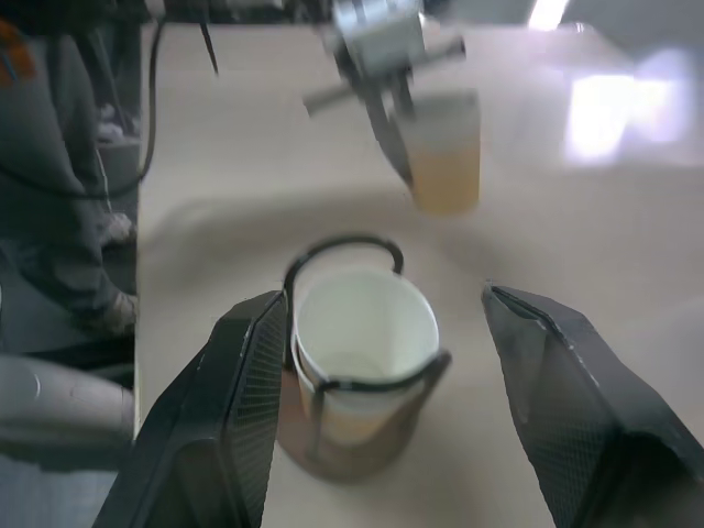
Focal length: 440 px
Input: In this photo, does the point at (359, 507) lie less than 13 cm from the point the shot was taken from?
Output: no
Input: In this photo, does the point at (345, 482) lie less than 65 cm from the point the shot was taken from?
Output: yes
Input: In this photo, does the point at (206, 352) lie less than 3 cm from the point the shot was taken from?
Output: no
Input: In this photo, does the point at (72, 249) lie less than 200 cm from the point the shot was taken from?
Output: yes
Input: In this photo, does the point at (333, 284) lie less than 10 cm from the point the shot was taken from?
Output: no
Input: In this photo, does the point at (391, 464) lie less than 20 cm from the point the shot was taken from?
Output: no
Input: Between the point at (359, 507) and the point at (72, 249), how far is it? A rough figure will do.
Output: 88 cm
